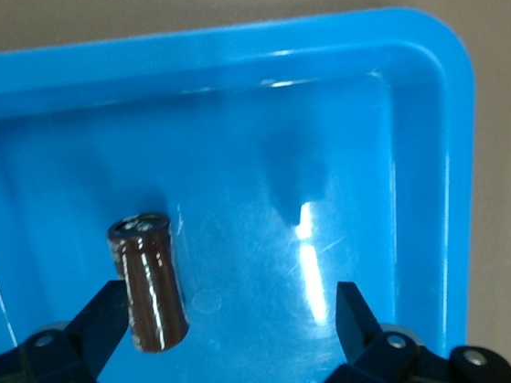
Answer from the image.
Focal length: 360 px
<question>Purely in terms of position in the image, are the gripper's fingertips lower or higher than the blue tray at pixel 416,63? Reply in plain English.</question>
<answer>The gripper's fingertips are lower in the image.</answer>
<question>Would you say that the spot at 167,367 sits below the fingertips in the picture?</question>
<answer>Yes.</answer>
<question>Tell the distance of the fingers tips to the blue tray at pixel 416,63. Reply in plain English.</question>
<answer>Straight-line range from the fingertips to the blue tray at pixel 416,63: 13.5 cm.</answer>
